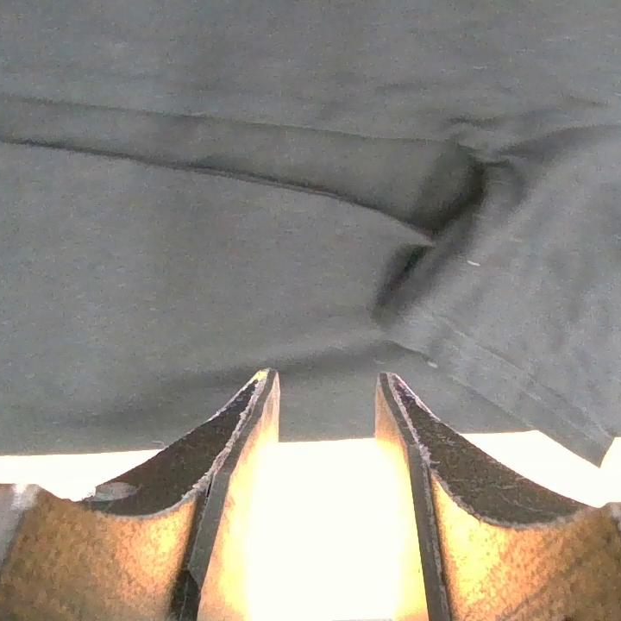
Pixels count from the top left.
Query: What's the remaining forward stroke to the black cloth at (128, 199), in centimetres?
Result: It's 7.9 cm.
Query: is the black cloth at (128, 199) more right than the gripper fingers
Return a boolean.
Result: False
